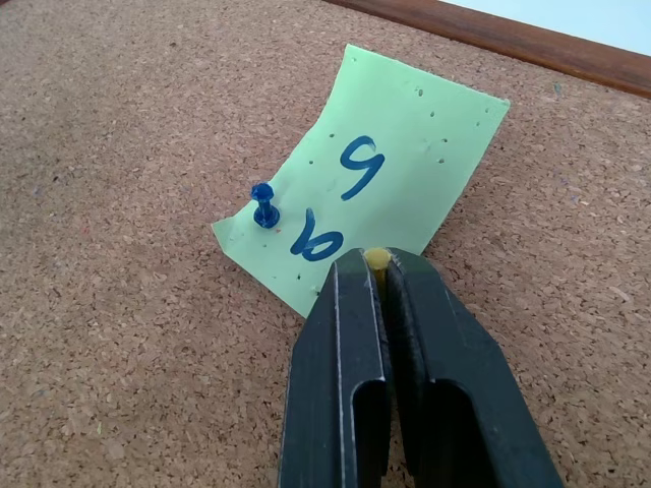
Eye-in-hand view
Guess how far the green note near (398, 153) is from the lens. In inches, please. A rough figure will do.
4 inches
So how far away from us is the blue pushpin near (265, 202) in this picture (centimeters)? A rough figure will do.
11 centimeters
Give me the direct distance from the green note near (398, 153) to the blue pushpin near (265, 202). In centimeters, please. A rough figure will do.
4 centimeters
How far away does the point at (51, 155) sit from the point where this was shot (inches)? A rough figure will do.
6 inches
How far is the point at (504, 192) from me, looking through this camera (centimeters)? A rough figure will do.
11 centimeters
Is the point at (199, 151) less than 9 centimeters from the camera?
no
